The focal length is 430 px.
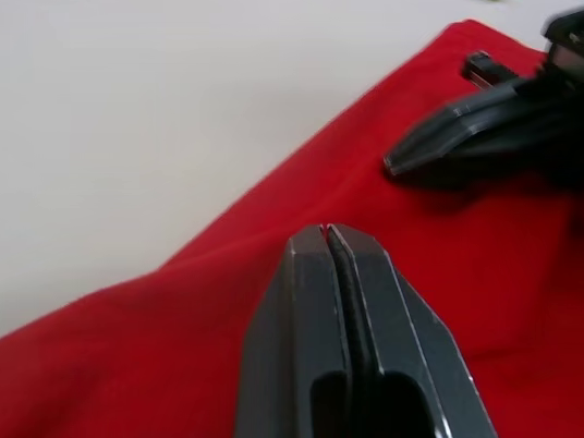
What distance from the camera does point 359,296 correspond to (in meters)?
0.068

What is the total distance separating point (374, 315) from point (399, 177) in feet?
0.297

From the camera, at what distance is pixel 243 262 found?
0.370 ft

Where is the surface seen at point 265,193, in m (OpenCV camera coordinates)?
(-0.009, -0.009, 0.144)

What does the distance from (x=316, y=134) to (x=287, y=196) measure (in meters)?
0.040

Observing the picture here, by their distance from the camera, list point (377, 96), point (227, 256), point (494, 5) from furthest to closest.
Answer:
point (494, 5)
point (377, 96)
point (227, 256)

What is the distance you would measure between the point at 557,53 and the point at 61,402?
7.50 inches

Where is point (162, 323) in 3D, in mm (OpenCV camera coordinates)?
(-29, 23, 95)

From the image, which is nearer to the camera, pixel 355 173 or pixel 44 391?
pixel 44 391

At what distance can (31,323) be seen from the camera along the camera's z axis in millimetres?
90

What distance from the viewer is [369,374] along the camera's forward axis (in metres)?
0.059

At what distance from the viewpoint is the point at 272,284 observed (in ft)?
0.246

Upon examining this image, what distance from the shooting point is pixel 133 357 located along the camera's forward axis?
8.8 centimetres

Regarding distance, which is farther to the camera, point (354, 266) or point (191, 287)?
point (191, 287)

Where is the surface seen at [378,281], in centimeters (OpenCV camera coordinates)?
(1.4, 1.0, 7.1)

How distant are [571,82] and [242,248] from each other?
0.140m

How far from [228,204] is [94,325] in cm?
5.9

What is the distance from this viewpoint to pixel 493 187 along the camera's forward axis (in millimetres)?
152

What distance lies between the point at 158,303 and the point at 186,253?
0.022 metres

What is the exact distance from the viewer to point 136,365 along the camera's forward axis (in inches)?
3.44

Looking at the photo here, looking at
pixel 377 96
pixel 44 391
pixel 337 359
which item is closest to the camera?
pixel 337 359

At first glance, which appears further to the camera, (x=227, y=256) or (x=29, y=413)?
(x=227, y=256)

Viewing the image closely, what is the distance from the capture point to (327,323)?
0.063 metres
